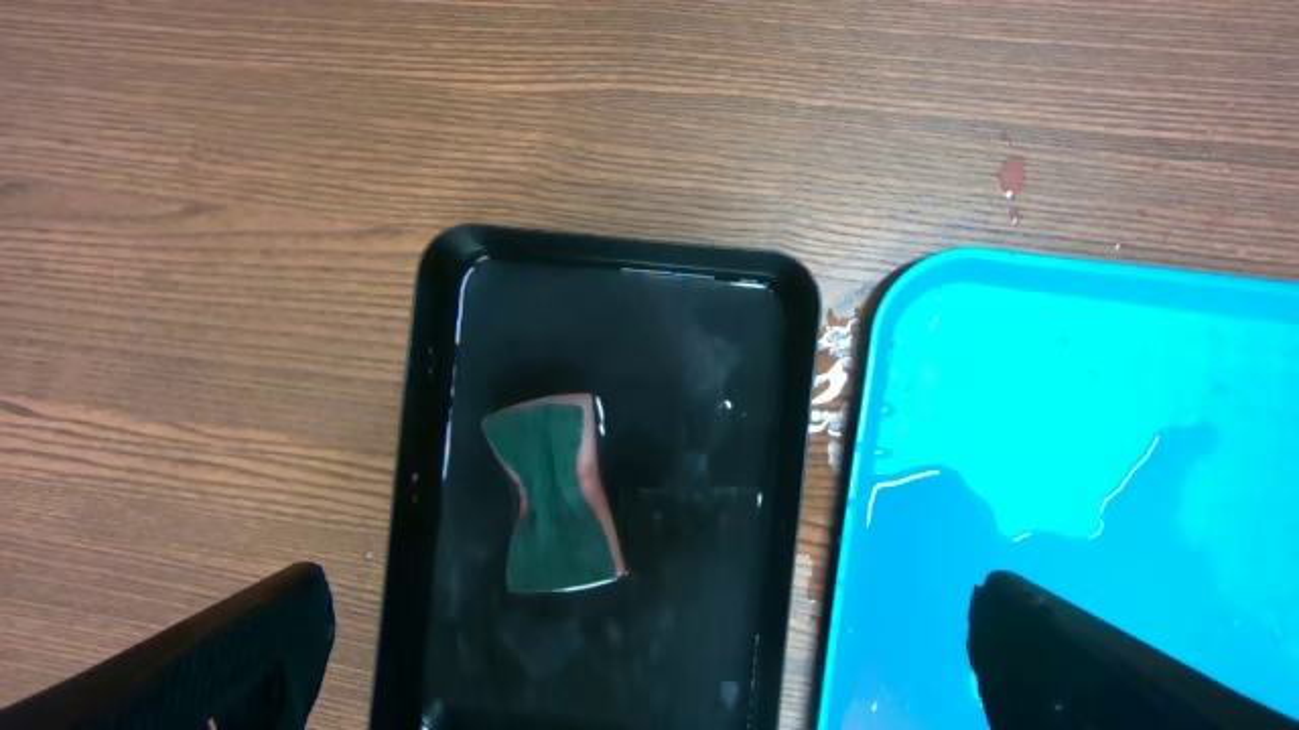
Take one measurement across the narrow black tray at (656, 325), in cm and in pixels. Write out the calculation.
Physical size: about 19.3 cm
Edge pixels: (396, 471), (796, 512)
Apparent size = sqrt((796 - 396)^2 + (512 - 471)^2) = 402 px
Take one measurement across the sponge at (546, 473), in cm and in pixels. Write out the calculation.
Physical size: about 9.0 cm
Edge pixels: (533, 399), (568, 589)
Apparent size = sqrt((568 - 533)^2 + (589 - 399)^2) = 193 px
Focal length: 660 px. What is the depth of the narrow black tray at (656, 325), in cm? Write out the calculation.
Depth = focal length * physical size / apparent size = 660 * 19.3 / 402 = 31.7 cm
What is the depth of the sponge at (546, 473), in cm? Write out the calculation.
Depth = focal length * physical size / apparent size = 660 * 9.0 / 193 = 30.8 cm
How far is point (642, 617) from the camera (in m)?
0.333
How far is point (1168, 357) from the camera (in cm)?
32.2
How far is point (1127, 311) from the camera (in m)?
0.324
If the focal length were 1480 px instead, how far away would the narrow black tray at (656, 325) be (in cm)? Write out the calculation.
Depth = focal length * physical size / apparent size = 1480 * 19.3 / 402 = 71.1 cm
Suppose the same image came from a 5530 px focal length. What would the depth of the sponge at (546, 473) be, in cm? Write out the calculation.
Depth = focal length * physical size / apparent size = 5530 * 9.0 / 193 = 257.9 cm
